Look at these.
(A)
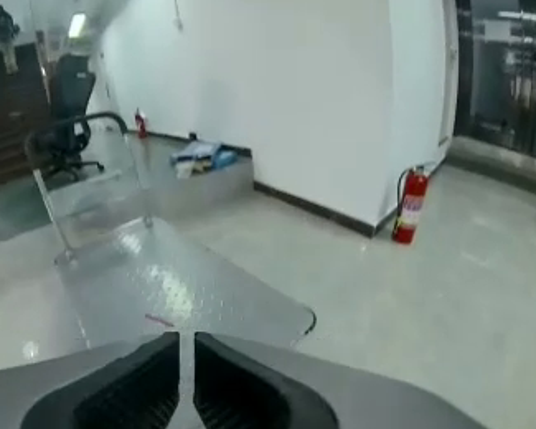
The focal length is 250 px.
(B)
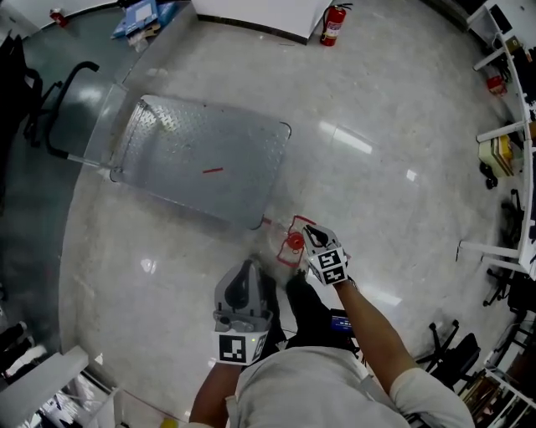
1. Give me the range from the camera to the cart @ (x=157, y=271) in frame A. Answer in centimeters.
94
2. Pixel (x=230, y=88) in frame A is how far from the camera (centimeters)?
187
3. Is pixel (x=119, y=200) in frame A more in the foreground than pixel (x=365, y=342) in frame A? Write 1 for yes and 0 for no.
0
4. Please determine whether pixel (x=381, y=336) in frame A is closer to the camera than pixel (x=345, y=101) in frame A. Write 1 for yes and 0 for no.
1
